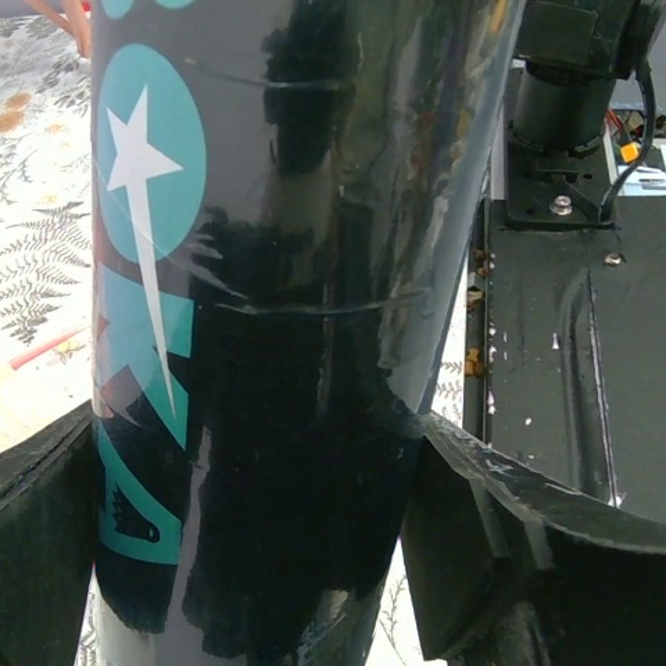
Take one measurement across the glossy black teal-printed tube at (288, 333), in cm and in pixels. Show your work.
Actual size ≈ 5.6 cm
Edge pixels: (95, 333), (443, 333)
Apparent size = 443 - 95 = 348 px
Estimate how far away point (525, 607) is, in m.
0.08
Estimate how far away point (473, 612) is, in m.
0.10
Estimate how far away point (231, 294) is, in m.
0.08
